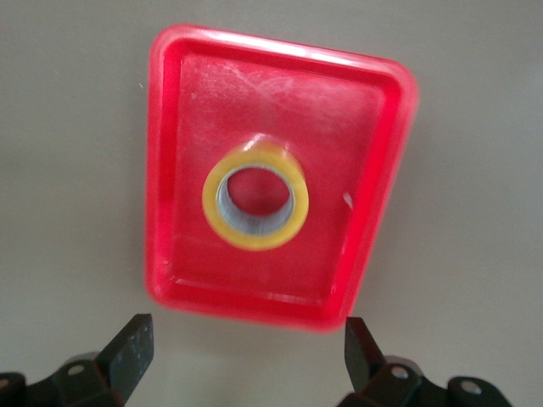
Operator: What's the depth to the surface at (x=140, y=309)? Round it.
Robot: Estimated at 47 cm.
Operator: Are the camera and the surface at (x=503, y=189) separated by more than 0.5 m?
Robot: no
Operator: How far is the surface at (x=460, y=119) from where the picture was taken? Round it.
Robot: That's 36 cm.
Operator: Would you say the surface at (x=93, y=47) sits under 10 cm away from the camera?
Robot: no
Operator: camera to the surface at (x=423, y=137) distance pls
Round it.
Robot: 37 cm from the camera.
